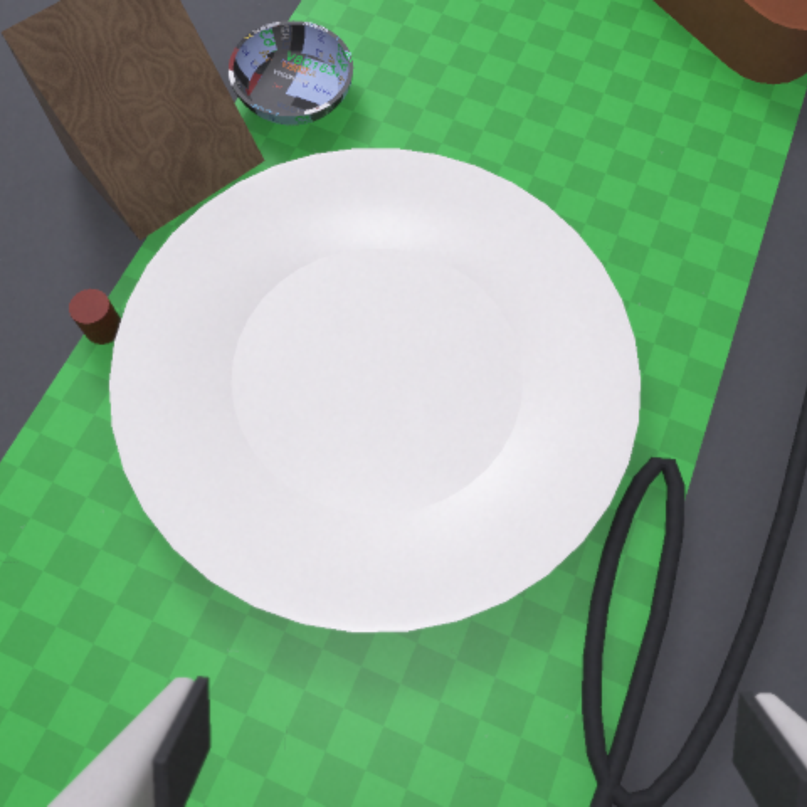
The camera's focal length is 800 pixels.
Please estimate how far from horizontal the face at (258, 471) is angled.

20 deg

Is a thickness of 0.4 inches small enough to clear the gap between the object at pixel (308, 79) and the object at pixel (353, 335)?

Yes

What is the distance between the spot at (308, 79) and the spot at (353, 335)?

5.4 inches

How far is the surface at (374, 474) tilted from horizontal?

0 deg

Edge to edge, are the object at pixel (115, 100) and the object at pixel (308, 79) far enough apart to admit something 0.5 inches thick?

No

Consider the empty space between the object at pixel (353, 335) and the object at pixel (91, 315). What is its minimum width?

0.2 inches

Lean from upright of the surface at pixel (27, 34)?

38 deg

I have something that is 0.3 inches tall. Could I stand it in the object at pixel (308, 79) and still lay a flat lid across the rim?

Yes

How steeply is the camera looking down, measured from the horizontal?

68 deg

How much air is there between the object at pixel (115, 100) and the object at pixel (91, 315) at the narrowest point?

1.4 inches

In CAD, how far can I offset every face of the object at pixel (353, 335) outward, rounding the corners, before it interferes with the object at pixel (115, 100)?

0.8 inches

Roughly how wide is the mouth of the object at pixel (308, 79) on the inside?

2.1 inches

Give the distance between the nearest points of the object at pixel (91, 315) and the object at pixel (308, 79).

4.3 inches

